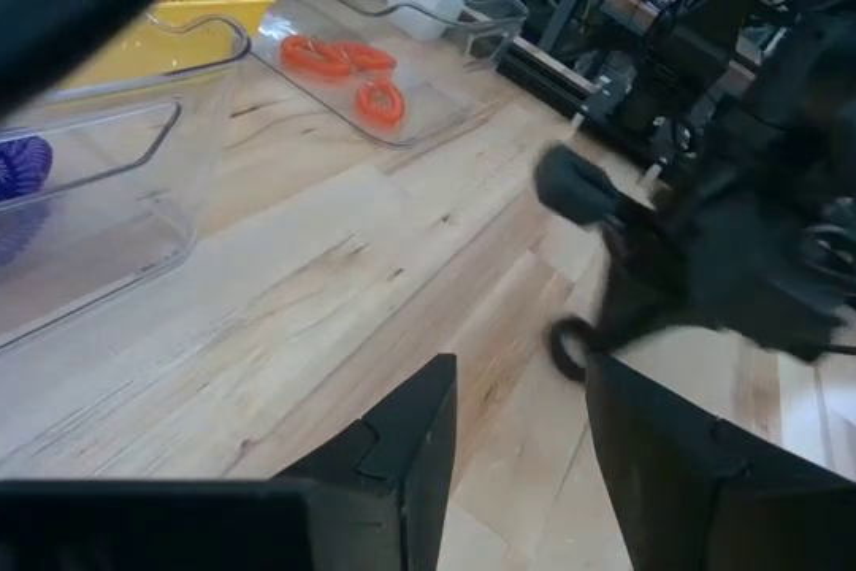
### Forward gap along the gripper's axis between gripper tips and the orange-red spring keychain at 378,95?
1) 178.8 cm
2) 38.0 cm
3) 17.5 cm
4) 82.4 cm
2

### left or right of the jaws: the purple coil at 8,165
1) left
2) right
1

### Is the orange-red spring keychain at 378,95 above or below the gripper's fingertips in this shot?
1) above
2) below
1

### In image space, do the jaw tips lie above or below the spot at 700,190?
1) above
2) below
2

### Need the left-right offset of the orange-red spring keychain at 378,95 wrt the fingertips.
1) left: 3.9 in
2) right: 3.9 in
1

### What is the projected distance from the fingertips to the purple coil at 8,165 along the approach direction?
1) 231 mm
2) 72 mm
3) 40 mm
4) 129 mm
4

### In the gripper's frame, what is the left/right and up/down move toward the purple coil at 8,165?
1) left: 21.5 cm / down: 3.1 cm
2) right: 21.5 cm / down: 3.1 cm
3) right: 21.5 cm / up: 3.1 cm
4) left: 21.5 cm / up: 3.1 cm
4

